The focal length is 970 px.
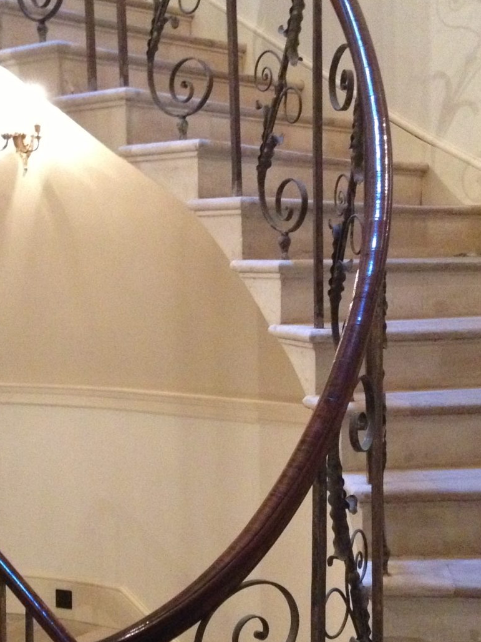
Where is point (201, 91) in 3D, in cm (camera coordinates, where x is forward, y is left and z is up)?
(342, 14, 79)

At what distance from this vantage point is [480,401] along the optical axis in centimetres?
231

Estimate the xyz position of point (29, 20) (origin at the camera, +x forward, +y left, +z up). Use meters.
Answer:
(3.01, 0.65, 0.91)

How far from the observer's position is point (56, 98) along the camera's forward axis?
113 inches

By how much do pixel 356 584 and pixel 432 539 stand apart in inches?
18.8

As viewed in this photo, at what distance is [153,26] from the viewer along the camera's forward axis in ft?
9.28

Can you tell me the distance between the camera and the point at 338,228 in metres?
2.25

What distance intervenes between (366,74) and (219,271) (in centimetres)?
255

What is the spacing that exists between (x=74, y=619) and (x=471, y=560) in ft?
11.4

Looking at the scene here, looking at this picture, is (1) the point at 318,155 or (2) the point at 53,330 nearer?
(1) the point at 318,155

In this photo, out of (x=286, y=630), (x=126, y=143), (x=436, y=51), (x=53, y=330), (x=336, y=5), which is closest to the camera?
(x=336, y=5)

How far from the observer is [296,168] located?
2981 mm

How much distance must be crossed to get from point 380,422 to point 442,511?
0.39m

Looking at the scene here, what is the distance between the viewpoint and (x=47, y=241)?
16.2 ft

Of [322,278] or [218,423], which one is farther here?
[218,423]

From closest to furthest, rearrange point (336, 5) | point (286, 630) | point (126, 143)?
point (336, 5)
point (126, 143)
point (286, 630)

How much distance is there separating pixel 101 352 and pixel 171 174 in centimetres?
237

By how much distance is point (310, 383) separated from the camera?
2.31 metres

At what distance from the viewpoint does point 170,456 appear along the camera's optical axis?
476cm

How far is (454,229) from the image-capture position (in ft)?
10.1

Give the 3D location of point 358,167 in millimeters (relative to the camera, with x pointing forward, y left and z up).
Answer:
(2092, -250, 325)

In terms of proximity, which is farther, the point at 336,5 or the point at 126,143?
the point at 126,143

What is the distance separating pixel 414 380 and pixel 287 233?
1.62 ft
